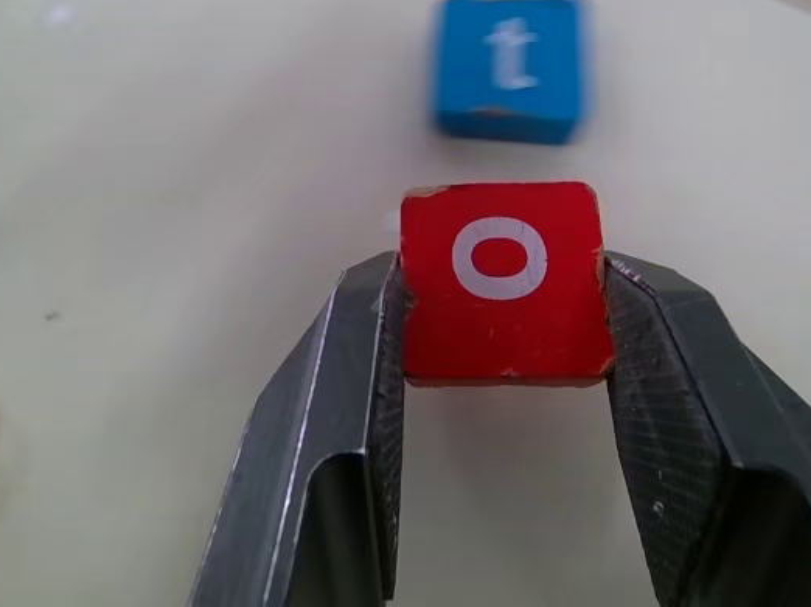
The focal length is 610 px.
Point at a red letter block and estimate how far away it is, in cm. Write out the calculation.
Position in the image: (499, 256)
Edges: (503, 184), (509, 383)
Span in pixels = sqrt((509 - 503)**2 + (383 - 184)**2) = 199 px
Actual span ~ 3.3 cm
Depth = focal length * actual span / span in pixels = 610 * 3.3 / 199 = 10.1 cm
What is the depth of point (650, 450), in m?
0.07
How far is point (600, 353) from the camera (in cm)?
8.9
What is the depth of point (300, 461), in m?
0.06
